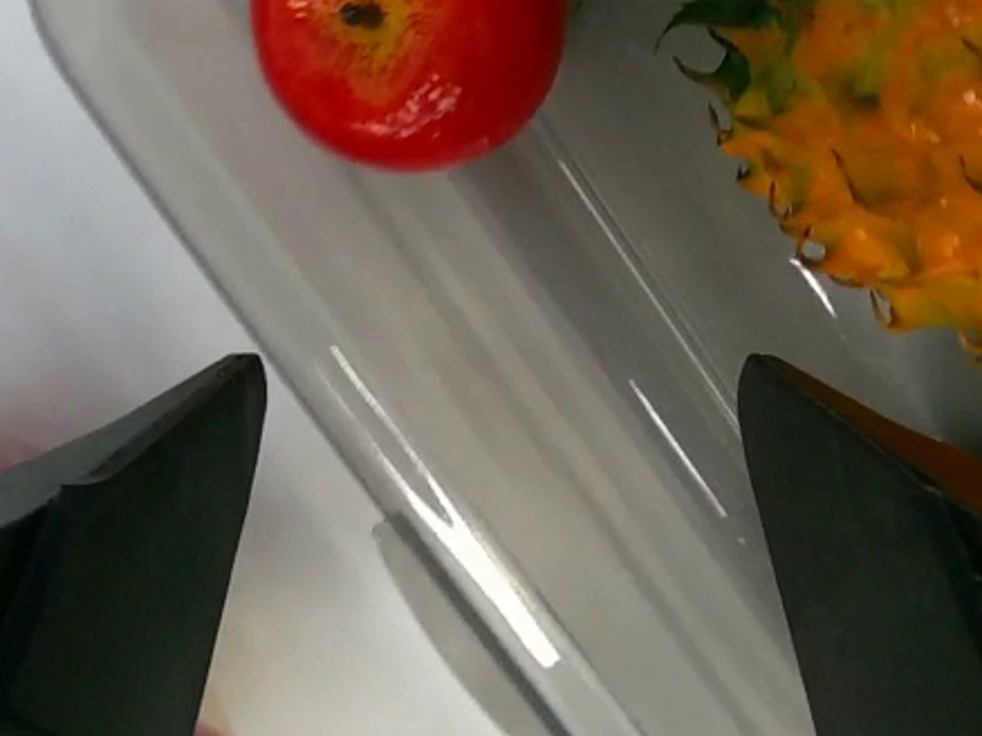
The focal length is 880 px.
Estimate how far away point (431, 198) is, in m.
0.279
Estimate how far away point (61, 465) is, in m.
0.097
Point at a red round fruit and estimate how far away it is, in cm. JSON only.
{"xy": [406, 5], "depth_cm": 19.5}
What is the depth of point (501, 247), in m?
0.279
